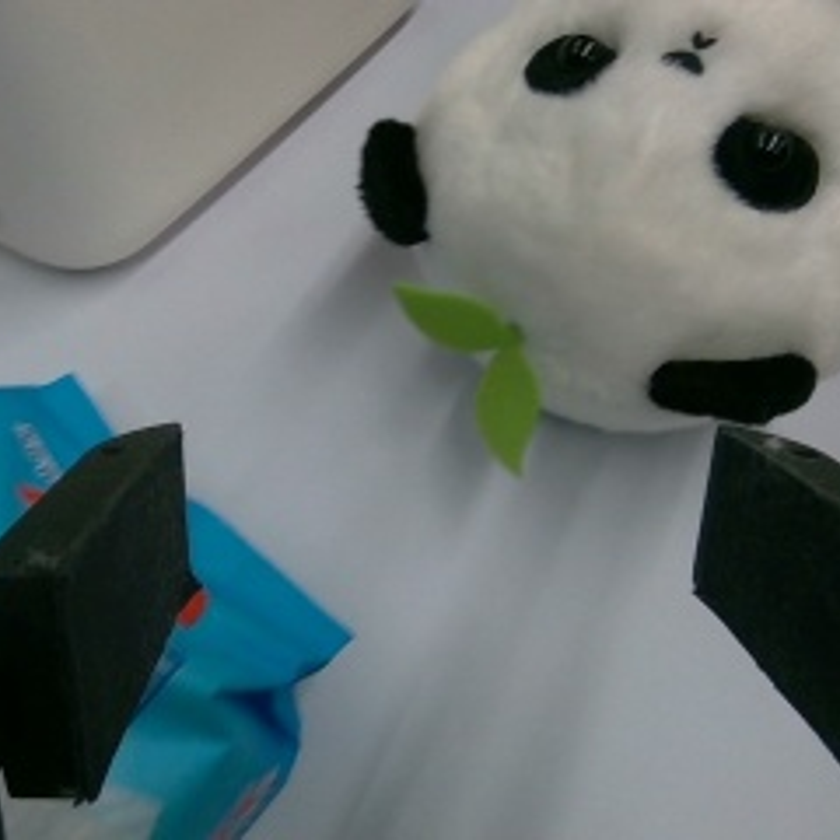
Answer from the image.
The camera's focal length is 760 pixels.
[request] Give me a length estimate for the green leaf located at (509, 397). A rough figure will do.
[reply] That's around 3 cm.
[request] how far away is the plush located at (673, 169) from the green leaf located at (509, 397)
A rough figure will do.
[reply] About 7 cm.
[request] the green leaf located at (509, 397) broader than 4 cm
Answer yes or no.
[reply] no
